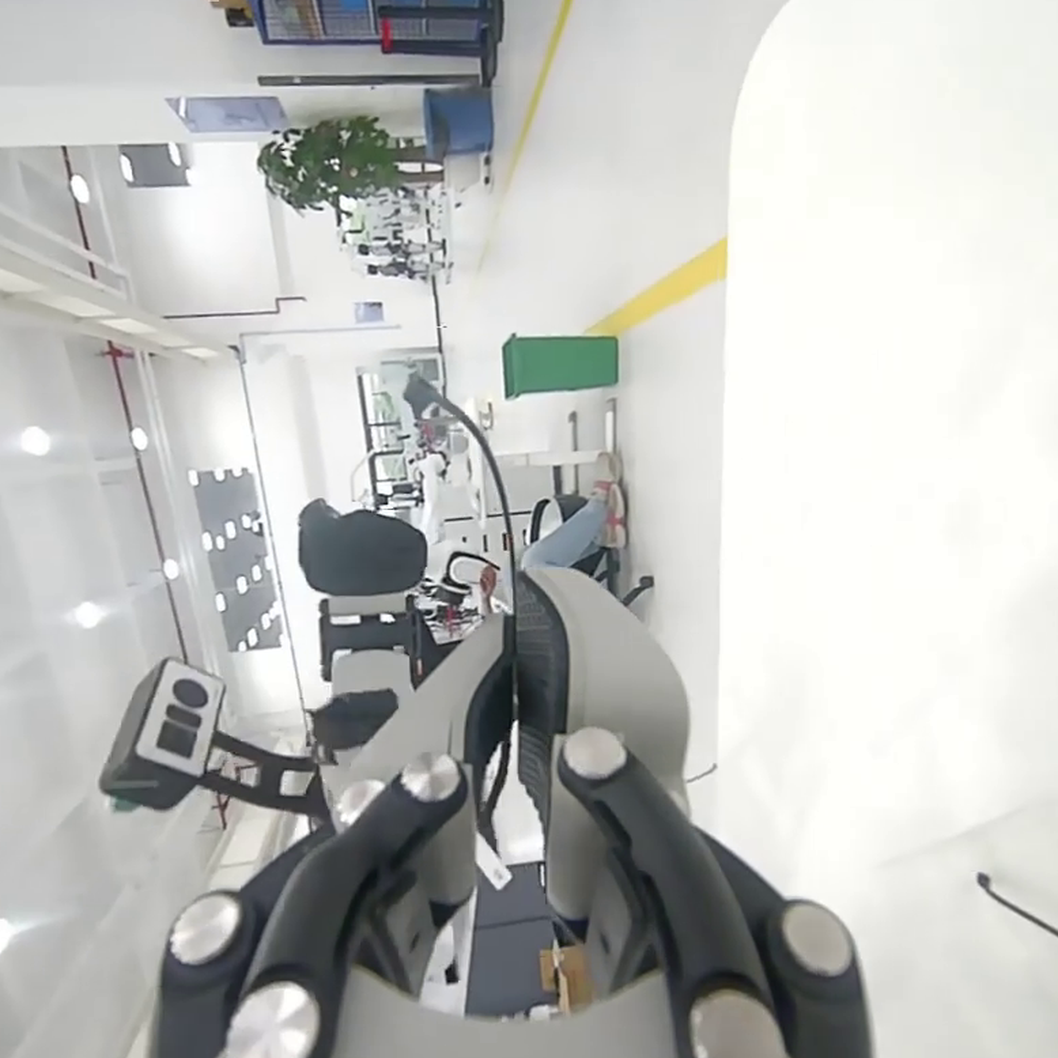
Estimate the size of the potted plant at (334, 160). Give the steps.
True size: about 111.1 cm
Opposite edges: (266, 181), (402, 141)
Size in the image = sqrt((402 - 266)^2 + (181 - 141)^2) = 142 px
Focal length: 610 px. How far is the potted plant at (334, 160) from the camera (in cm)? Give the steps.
Depth = focal length * true size / size in the image = 610 * 111.1 / 142 = 477.3 cm
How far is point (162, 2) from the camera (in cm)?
379.4
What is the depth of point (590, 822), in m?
0.084
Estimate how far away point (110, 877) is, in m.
5.180
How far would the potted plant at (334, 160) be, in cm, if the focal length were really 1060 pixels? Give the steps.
Depth = focal length * true size / size in the image = 1060 * 111.1 / 142 = 829.3 cm
